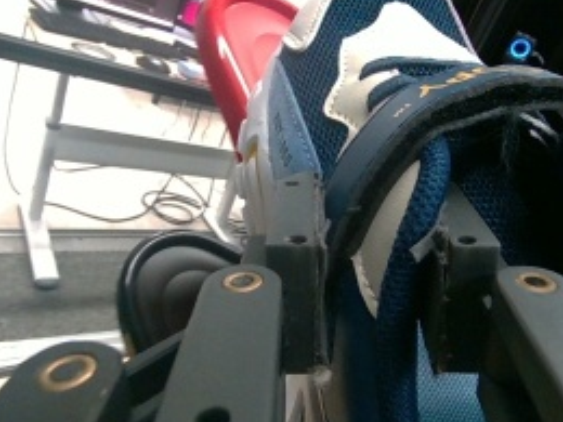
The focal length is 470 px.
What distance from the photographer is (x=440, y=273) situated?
0.269ft

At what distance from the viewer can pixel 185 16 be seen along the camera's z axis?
5.544 ft

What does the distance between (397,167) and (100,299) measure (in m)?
1.627

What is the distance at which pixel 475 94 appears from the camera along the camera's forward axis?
8.9 cm

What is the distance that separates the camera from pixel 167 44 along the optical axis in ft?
5.371

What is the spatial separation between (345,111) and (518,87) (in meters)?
0.050

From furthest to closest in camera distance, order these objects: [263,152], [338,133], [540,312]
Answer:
[263,152], [338,133], [540,312]

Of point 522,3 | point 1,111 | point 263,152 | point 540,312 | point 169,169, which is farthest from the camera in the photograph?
point 169,169

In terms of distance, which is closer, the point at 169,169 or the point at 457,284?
the point at 457,284

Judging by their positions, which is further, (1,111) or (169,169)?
(169,169)

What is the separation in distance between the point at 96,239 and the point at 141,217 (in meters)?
0.267

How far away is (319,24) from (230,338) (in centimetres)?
12.8

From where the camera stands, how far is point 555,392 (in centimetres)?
5.4

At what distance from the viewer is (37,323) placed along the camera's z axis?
1.408 meters

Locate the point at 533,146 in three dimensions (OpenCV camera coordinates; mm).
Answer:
(65, -17, 115)

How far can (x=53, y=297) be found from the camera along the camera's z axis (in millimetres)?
1512

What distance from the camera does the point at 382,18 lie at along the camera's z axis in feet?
0.534

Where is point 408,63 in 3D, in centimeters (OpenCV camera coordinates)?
(3.7, -4.3, 13.5)

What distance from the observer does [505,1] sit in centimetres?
134.5

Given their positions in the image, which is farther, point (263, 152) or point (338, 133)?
point (263, 152)

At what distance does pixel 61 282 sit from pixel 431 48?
163.6 centimetres

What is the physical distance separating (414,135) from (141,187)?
230.4cm

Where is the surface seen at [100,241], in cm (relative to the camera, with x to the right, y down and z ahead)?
(-67.0, 11.4, 184.2)
